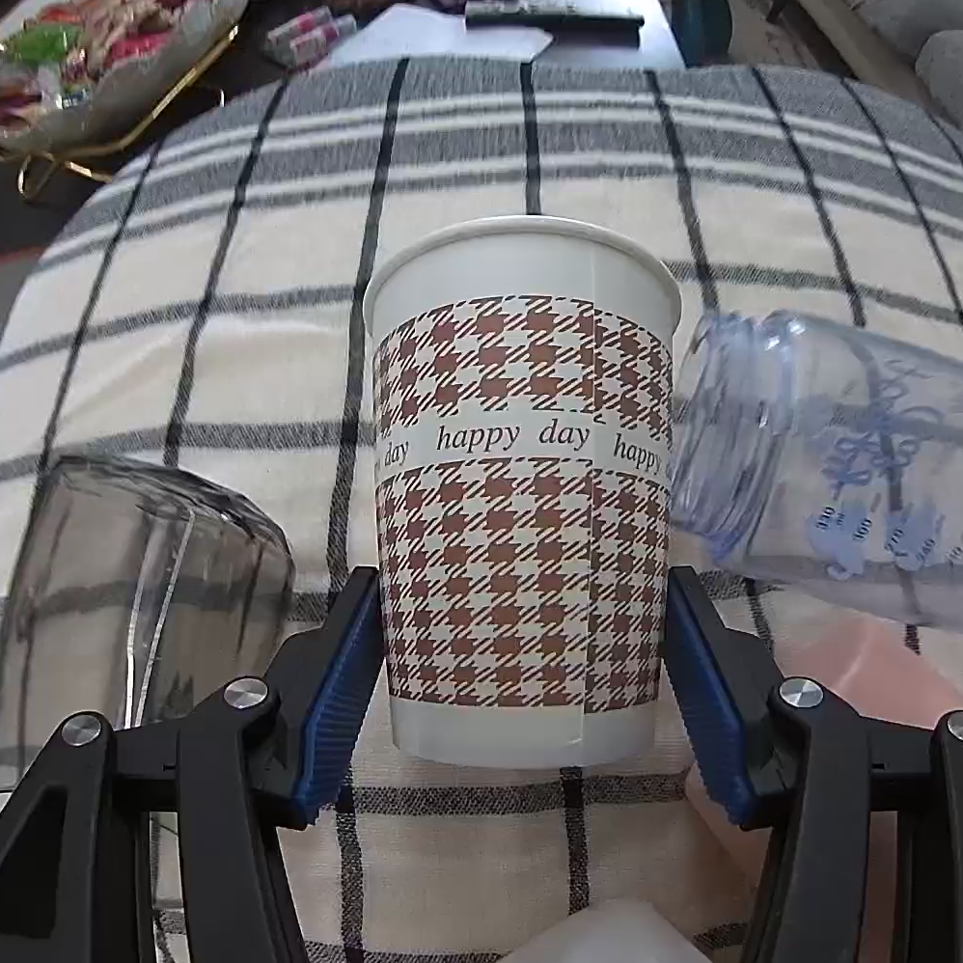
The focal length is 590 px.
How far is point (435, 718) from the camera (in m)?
0.089
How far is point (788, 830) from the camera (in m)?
0.052
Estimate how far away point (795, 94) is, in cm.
25.2
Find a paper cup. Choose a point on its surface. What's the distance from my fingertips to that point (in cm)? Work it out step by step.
Where the fingertips would meet: pixel (521, 585), depth ≈ 13.1 cm
Paper cup: pixel (520, 339), depth ≈ 9.9 cm
Forward = object depth − fingertip depth = 9.9 − 13.1 = -3.2 cm
Right of the fingertips ≈ 0.0 cm
Down from the fingertips ≈ -5.0 cm
Total distance = √(forward² + right² + down²) = √((-3.2)² + 0.0² + (-5.0)²) = 5.9 cm
